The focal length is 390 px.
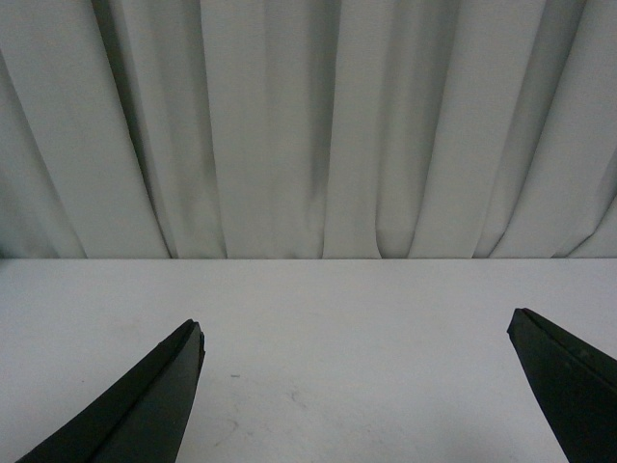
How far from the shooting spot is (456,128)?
437 millimetres

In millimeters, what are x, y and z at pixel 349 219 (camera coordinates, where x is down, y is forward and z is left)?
(-23, 532, -56)

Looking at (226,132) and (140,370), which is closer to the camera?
(140,370)

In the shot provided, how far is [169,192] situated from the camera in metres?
0.52

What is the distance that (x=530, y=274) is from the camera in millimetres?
563

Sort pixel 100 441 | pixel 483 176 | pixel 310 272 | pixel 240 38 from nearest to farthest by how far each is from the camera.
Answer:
pixel 100 441
pixel 240 38
pixel 483 176
pixel 310 272

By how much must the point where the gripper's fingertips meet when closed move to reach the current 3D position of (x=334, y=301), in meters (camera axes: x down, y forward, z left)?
(0.064, 0.411, -0.026)

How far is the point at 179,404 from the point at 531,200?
0.54m

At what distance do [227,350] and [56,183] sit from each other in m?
0.32

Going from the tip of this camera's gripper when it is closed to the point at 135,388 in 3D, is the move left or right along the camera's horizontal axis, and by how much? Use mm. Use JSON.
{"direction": "left", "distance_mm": 42}

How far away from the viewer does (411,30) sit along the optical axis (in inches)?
15.72

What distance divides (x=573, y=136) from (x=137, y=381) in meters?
0.52

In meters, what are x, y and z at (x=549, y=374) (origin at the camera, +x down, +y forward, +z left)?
(0.031, 0.084, -0.053)

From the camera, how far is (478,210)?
0.51m

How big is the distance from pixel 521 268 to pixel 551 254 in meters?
0.05

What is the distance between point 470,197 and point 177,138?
0.38 meters

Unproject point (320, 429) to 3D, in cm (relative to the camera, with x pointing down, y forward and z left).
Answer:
(17.9, 35.3, -1.1)

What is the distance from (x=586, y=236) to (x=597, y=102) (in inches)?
9.02

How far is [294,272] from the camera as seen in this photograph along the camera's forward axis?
0.57 m

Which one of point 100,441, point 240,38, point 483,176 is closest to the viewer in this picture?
point 100,441

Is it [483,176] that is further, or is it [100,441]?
[483,176]

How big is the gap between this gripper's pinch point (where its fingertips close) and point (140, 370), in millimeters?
48

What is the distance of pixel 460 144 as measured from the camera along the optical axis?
448 mm

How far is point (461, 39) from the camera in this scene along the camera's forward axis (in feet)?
1.26

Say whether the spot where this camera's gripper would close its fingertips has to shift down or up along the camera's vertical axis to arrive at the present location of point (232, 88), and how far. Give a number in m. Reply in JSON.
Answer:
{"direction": "up", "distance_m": 0.186}

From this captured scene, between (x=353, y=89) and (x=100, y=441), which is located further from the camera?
(x=353, y=89)

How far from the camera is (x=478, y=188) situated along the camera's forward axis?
487mm
